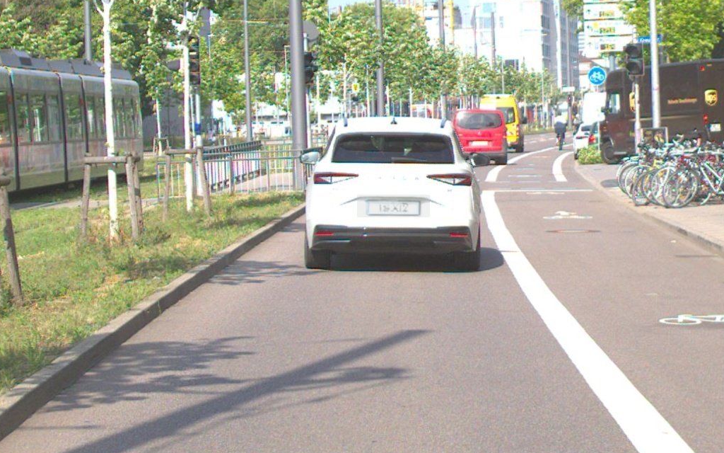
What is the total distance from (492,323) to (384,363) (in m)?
3.28

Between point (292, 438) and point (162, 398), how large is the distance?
6.16 feet

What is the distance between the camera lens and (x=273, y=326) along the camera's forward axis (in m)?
18.4

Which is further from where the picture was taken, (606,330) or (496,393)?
(606,330)

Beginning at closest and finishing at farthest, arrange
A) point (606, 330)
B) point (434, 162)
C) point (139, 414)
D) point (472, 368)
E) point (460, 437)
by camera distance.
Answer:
1. point (460, 437)
2. point (139, 414)
3. point (472, 368)
4. point (606, 330)
5. point (434, 162)

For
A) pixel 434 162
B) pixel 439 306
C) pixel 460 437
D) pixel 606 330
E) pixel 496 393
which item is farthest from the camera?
pixel 434 162

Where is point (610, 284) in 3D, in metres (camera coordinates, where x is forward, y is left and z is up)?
(23.81, -2.45, -0.56)

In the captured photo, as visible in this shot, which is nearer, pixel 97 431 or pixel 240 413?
pixel 97 431

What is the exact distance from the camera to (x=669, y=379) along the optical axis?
14.6 metres

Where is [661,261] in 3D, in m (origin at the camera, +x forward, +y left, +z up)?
(27.48, -3.40, -0.39)

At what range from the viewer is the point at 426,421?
12531mm

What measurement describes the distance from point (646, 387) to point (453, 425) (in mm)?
2156

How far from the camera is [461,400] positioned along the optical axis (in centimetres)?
1346

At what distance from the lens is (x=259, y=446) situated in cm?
1152

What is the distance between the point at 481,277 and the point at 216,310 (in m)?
5.11

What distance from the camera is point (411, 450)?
11452mm

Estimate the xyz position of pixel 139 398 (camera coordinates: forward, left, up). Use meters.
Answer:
(13.55, 1.24, -0.95)

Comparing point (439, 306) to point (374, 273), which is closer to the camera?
point (439, 306)

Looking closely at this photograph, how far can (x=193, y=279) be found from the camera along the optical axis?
22.5 meters

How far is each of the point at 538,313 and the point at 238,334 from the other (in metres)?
3.14

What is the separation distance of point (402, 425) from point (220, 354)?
149 inches

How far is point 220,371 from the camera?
49.3 ft

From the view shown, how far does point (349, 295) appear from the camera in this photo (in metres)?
21.7
